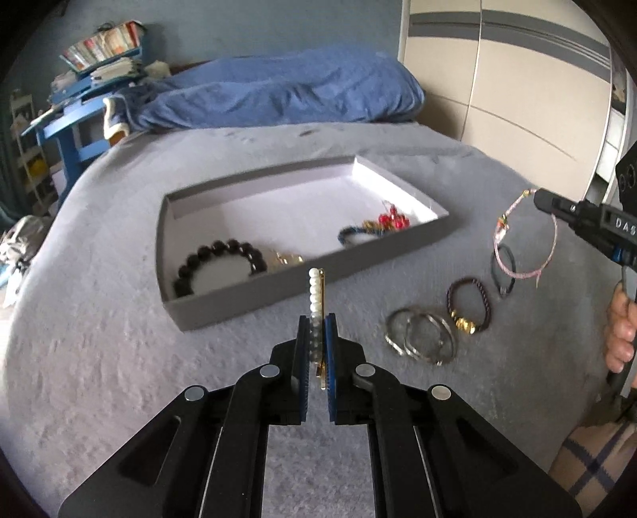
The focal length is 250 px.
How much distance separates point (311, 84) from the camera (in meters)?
0.846

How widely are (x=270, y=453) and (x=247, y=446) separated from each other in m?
0.088

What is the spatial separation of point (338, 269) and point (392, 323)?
0.201ft

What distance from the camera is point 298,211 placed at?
0.291 m

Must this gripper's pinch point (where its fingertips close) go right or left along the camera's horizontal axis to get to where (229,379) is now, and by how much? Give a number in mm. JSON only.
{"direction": "left", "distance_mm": 58}

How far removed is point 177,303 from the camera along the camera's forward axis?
0.141m

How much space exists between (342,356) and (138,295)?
7.92 inches

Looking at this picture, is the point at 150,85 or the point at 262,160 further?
the point at 150,85

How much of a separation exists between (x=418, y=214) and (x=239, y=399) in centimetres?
28.8

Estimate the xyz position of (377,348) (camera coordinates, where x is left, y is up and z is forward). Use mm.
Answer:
(-42, -60, 164)

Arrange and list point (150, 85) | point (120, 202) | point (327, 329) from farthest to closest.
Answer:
point (150, 85) → point (120, 202) → point (327, 329)

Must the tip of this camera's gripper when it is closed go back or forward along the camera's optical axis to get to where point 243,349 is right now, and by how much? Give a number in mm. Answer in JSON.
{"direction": "forward", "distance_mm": 28}

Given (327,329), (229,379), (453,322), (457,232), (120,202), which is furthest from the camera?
(120,202)

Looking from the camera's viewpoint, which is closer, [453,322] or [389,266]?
[453,322]

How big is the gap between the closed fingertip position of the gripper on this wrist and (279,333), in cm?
5.1

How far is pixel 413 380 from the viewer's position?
14.5cm

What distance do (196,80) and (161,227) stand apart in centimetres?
110.6

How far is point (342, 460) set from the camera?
0.106 m

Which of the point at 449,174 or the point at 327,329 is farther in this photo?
the point at 449,174

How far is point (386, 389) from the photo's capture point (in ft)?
0.222

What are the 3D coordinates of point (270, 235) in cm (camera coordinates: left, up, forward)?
(5.1, 3.0, 25.5)

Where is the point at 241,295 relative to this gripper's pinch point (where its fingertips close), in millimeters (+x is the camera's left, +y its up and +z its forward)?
(54, 13, 35)

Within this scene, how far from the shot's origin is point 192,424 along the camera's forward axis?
0.166 ft

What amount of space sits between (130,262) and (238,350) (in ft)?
0.566

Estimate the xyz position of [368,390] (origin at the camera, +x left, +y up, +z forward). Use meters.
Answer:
(-0.016, -0.041, 0.071)

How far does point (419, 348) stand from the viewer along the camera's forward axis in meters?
0.163

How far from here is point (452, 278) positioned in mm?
221
